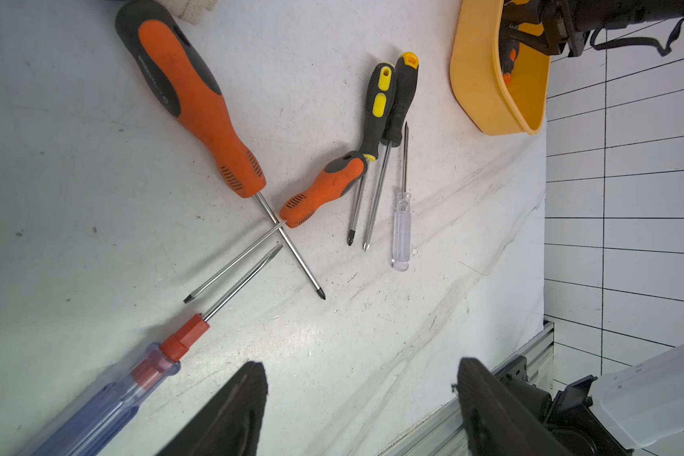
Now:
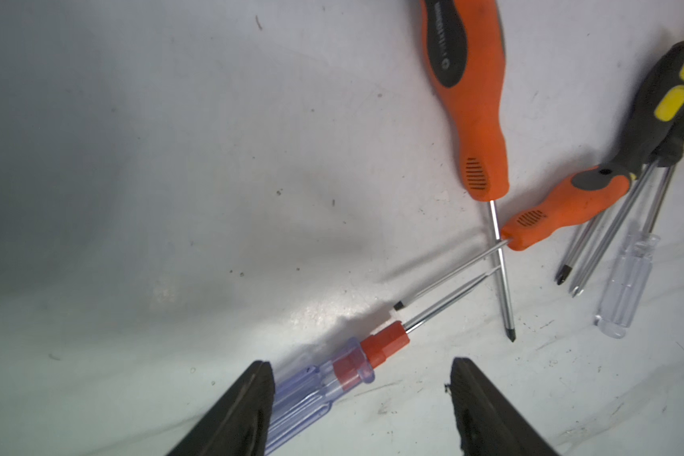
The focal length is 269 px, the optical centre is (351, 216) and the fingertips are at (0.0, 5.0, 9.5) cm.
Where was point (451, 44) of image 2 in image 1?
[161, 85]
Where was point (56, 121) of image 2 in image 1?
out of view
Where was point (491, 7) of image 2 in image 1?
[180, 57]
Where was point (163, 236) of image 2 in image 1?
out of view
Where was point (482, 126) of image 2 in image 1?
[218, 142]
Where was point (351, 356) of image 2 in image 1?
[149, 358]
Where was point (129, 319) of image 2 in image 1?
out of view
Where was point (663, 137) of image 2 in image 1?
[383, 128]
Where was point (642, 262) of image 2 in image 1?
[405, 214]
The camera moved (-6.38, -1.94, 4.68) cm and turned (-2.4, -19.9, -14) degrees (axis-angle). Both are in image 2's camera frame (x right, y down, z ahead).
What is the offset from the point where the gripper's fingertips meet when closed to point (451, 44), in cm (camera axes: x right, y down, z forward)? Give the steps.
In image 1: (161, 85)
Lens distortion: small
With the camera's turn undone = (161, 85) rotated by (2.4, 19.9, 14) degrees = (306, 63)
Parallax in x = 306 - 451 = -145 px
Pixels from centre = 306 - 351 = -45 px
Depth = (focal length * move right - pixels from centre * move ahead) / parallax = (269 * (-6.38) - (-45) * 4.68) / (-145) = (-1716.22 - (-210.6)) / (-145) = -1505.62 / (-145) = 10.4 cm
Right of the camera ≈ 3.8 cm
Down from the camera ≈ -6.2 cm
From the fingertips = (right, down, depth) - fingertips = (3.8, -6.2, 10.4) - (0.0, 5.0, 9.5) = (3.8, -11.2, 0.9) cm
Would closing now pinch that exact spot? no
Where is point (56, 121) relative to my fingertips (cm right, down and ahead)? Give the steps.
In image 1: out of view, so can't triangulate
Depth by eye ≈ 8.6 cm
Right of the camera ≈ -9.5 cm
Down from the camera ≈ -2.9 cm
From the fingertips = (right, down, depth) - fingertips = (-9.5, -2.9, 8.6) - (0.0, 5.0, 9.5) = (-9.5, -7.9, -0.9) cm
Would closing now pinch that exact spot? no
